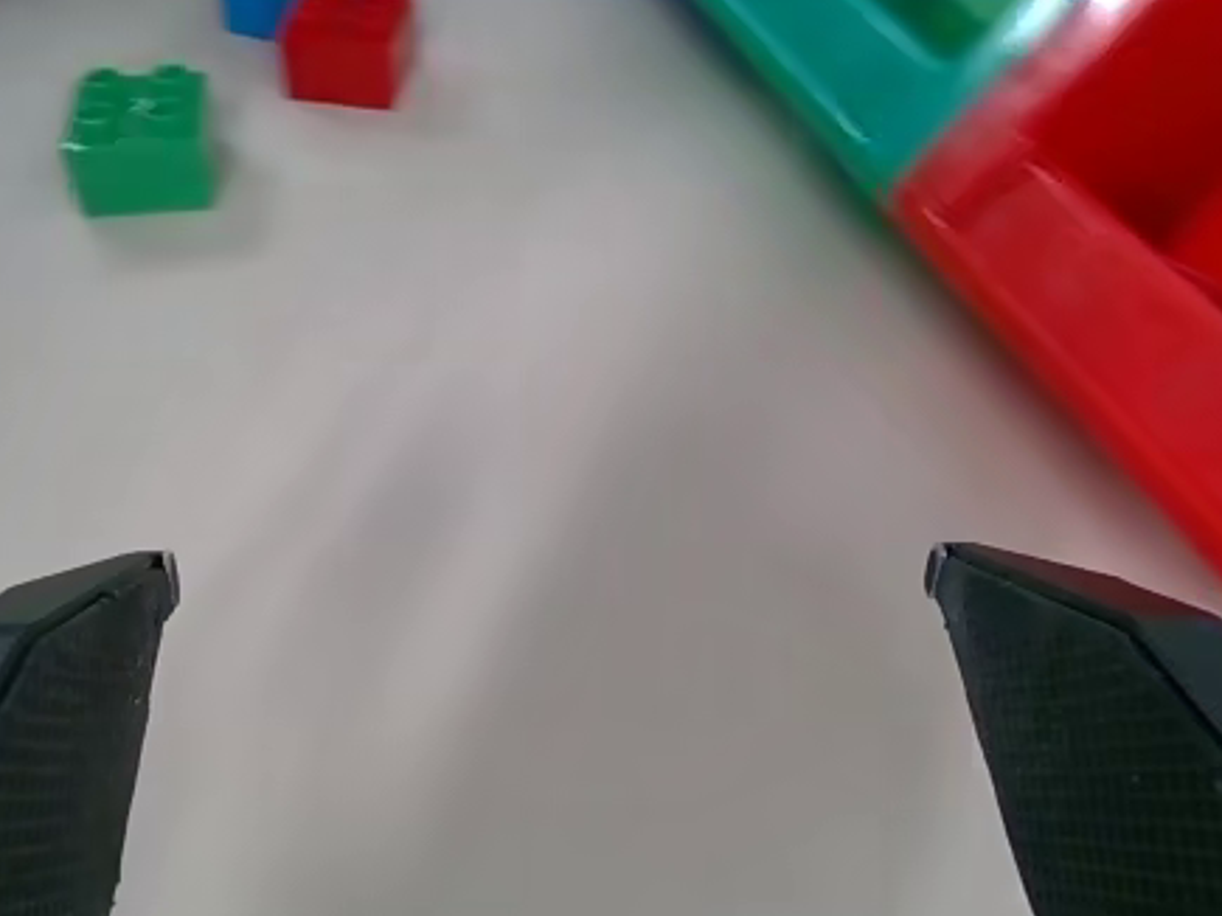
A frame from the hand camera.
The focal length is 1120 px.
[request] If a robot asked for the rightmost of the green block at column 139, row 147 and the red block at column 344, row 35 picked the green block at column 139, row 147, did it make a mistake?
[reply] Yes.
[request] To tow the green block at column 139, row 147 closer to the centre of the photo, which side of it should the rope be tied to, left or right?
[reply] Right.
